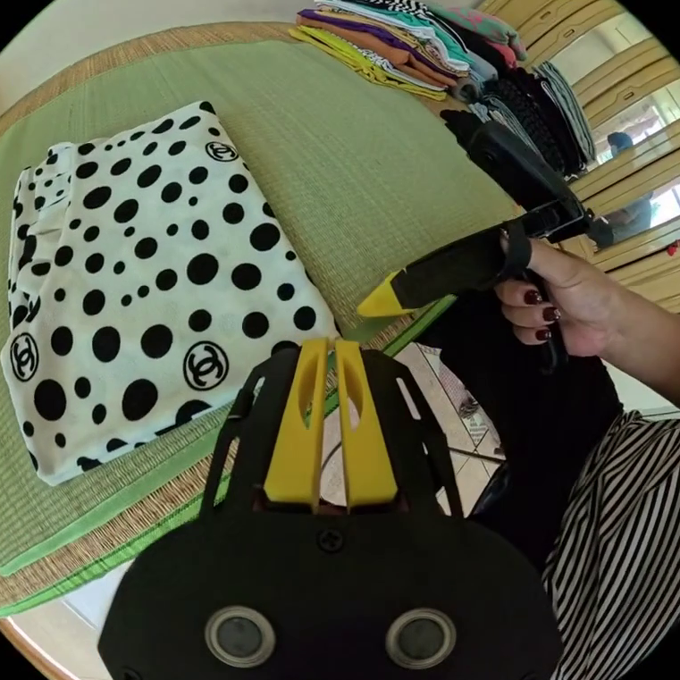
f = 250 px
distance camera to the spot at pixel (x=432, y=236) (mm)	298
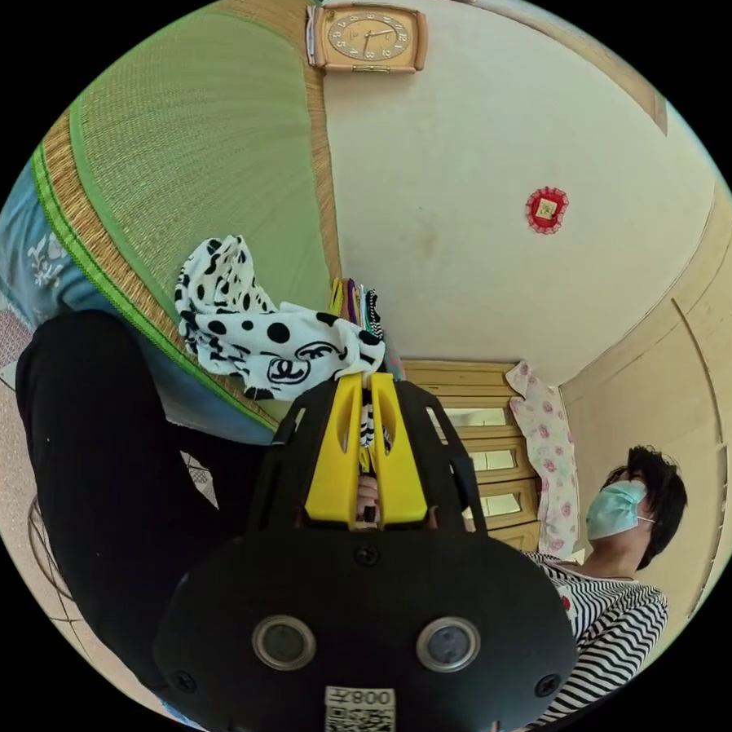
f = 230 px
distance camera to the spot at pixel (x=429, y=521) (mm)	58
